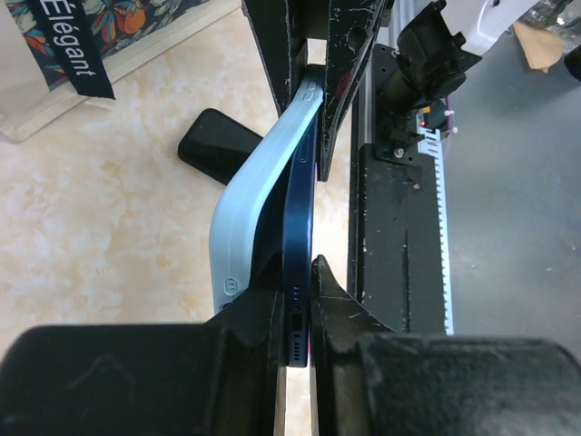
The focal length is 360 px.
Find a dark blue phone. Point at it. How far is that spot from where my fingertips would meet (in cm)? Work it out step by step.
Where the fingertips would meet: pixel (297, 264), depth ≈ 14.9 cm
Dark blue phone: pixel (297, 220), depth ≈ 9.4 cm
Ahead = object depth - fingertip depth = 9.4 - 14.9 = -5.5 cm
Right of the fingertips ≈ 0.0 cm
Down from the fingertips ≈ -1.9 cm
Total distance = √(ahead² + right² + down²) = √((-5.5)² + 0.0² + (-1.9)²) = 5.8 cm
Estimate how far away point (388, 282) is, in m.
0.438
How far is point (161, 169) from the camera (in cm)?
38.7
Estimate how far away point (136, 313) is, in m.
0.340
